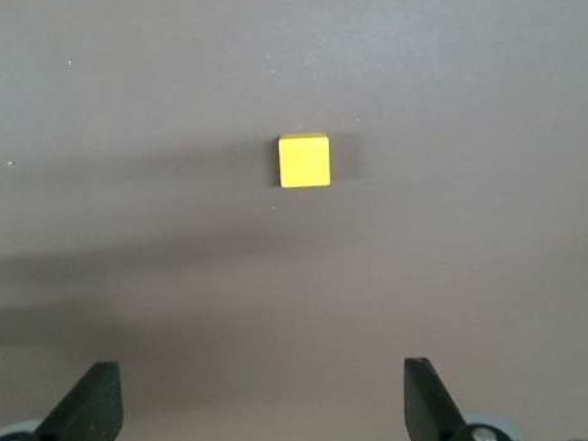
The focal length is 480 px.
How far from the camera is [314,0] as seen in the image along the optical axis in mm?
482

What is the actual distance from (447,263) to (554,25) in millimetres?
278

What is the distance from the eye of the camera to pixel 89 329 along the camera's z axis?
1.939 ft

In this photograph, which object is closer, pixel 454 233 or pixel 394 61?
pixel 394 61

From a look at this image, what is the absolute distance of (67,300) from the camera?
1.906 feet

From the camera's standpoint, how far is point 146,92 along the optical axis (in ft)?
1.678

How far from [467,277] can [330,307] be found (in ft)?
0.534

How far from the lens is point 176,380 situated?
1.995 ft

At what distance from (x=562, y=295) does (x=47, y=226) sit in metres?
0.604

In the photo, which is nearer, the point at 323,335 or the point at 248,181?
the point at 248,181

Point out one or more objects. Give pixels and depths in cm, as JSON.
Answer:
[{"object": "block", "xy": [304, 160], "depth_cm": 50.4}]

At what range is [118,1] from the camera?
1.594ft

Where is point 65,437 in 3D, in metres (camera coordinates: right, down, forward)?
(-0.055, 0.052, 0.119)

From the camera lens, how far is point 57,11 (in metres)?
0.490

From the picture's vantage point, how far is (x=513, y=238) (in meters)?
0.548

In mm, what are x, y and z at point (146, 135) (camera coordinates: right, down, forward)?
(-162, -94, 524)

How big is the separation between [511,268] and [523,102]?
7.42 inches

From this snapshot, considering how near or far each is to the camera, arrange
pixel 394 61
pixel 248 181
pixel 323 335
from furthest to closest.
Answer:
pixel 323 335 → pixel 248 181 → pixel 394 61
